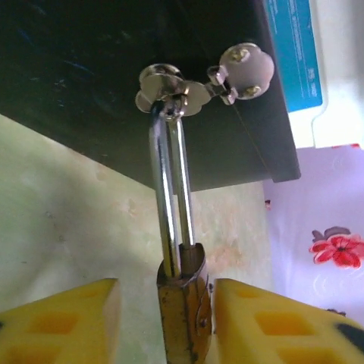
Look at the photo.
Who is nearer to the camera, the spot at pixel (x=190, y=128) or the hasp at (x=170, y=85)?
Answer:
The hasp at (x=170, y=85).
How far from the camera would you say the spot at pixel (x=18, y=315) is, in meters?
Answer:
Approximately 0.065 m.
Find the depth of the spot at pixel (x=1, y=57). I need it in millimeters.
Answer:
About 69 mm.
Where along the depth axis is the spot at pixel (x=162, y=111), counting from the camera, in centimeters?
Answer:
Roughly 7.6 cm from the viewpoint.
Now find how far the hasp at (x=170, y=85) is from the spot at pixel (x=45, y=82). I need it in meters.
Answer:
Around 0.035 m, point to point.
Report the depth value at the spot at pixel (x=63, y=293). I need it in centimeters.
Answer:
7.7 cm or so.
